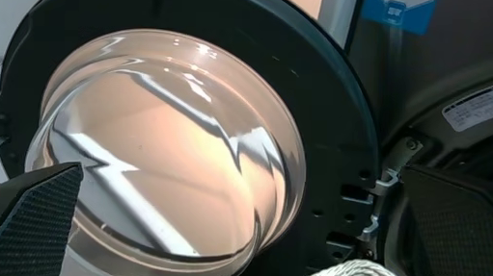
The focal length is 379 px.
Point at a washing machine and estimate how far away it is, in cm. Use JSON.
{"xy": [433, 97], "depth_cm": 32.4}
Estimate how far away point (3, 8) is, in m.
1.187
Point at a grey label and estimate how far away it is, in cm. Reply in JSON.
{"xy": [481, 105], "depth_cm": 30.0}
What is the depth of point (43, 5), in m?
0.343
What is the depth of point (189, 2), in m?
0.308
